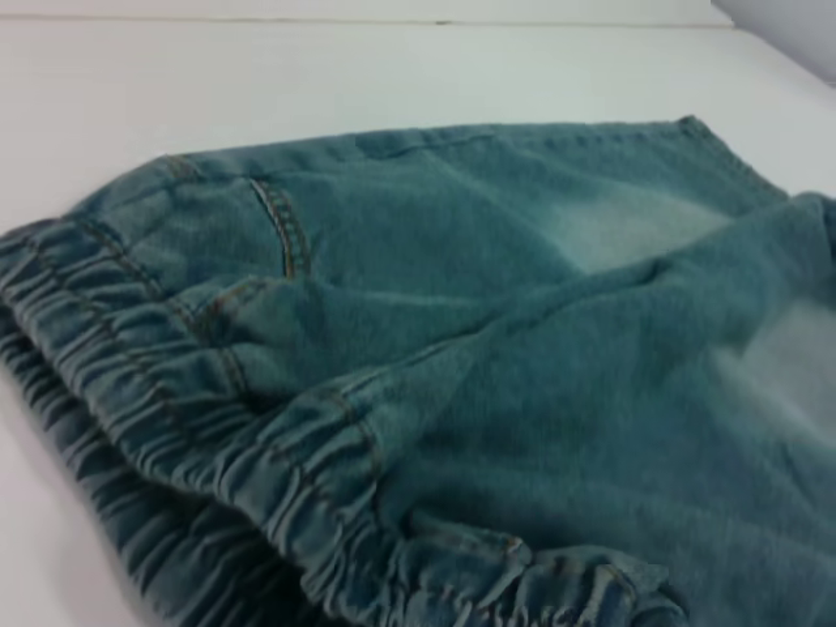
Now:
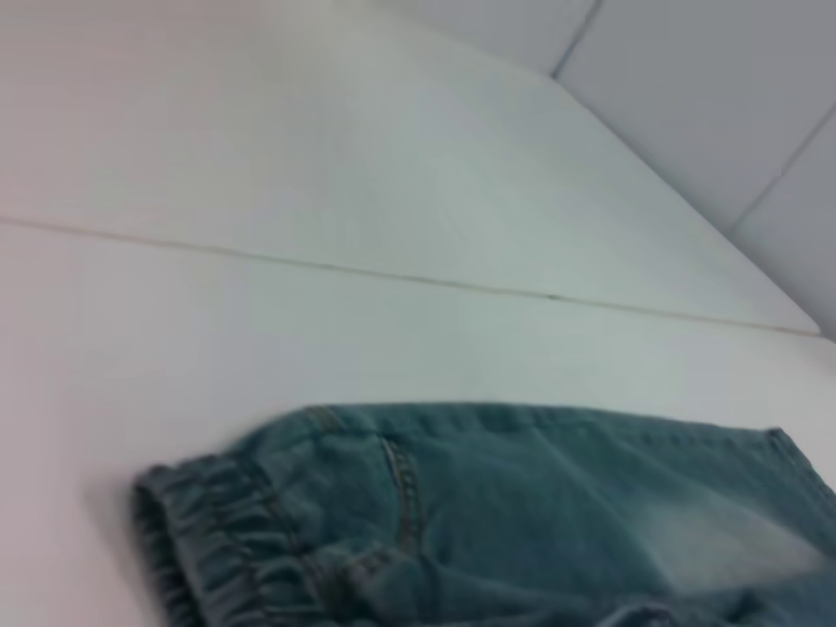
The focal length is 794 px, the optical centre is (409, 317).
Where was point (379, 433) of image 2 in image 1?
[245, 174]
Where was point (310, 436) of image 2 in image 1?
[162, 188]
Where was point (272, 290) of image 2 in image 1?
[99, 51]
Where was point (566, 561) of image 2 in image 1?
[470, 267]
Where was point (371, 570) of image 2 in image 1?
[246, 298]
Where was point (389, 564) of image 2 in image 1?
[265, 290]
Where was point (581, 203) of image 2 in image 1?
out of view
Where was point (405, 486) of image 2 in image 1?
[283, 221]
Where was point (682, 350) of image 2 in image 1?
[584, 55]
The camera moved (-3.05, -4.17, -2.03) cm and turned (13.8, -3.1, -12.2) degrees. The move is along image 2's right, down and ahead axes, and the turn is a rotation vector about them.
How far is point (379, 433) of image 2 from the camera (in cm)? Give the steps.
In image 1: (245, 174)
Lens distortion: small
Without the rotation = (245, 174) rotated by (-13.8, 3.1, 12.2) degrees = (305, 340)
Parallax in y = 340 - 433 = -93 px
Pixels from centre = 340 - 317 = 23 px
Depth = (focal length * move down - pixels from centre * move ahead) / parallax = (794 * (-4.17) - 23 * (-2.03)) / (-93) = (-3310.98 - (-46.69)) / (-93) = -3264.29 / (-93) = 35.1 cm
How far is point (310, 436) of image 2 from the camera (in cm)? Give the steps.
In image 1: (162, 188)
Lens distortion: small
Without the rotation = (162, 188) rotated by (-13.8, 3.1, 12.2) degrees = (224, 336)
Parallax in y = 336 - 436 = -100 px
Pixels from centre = 336 - 317 = 19 px
Depth = (focal length * move down - pixels from centre * move ahead) / parallax = (794 * (-4.17) - 19 * (-2.03)) / (-100) = (-3310.98 - (-38.57)) / (-100) = -3272.41 / (-100) = 32.7 cm
